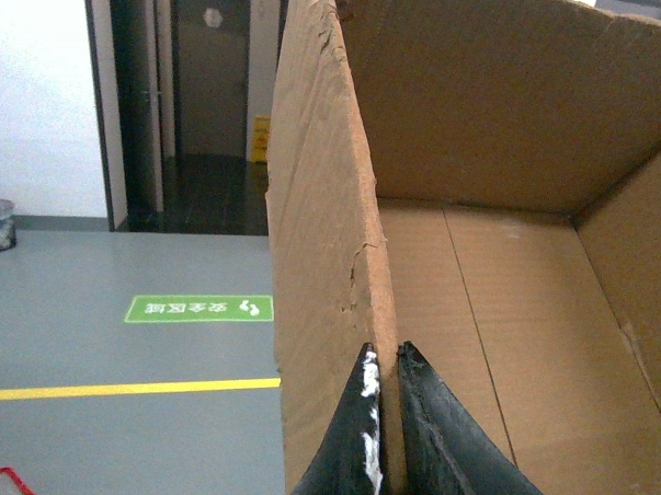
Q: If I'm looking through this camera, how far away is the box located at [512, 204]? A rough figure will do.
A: around 40 centimetres
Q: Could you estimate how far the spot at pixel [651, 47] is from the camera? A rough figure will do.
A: around 27 centimetres
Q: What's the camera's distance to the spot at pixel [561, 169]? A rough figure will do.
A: around 36 centimetres
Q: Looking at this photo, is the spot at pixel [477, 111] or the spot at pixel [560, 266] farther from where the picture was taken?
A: the spot at pixel [560, 266]
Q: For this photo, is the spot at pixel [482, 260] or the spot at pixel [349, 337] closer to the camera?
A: the spot at pixel [349, 337]
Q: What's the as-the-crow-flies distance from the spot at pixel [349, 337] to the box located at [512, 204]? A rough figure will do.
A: around 34 centimetres
